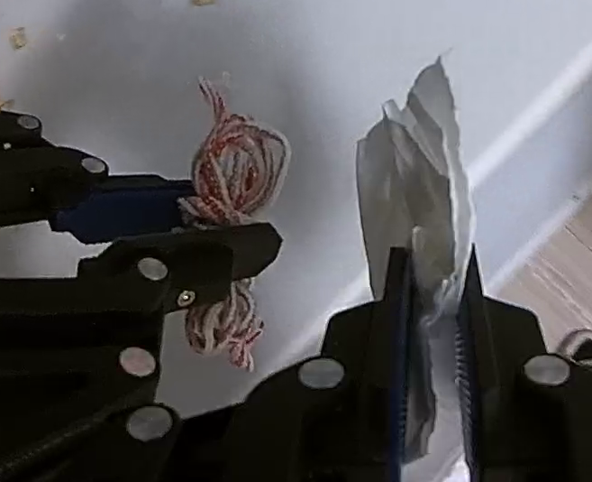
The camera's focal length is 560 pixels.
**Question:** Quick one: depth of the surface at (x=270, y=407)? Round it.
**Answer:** Roughly 0.08 m.

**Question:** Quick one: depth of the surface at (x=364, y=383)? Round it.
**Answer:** Roughly 0.09 m.

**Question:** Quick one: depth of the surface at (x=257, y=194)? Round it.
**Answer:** Roughly 0.17 m.

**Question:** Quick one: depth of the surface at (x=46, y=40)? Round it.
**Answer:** Roughly 0.42 m.

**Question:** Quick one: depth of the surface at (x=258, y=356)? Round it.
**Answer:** Roughly 0.28 m.

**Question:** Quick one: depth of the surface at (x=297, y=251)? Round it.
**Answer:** Roughly 0.28 m.

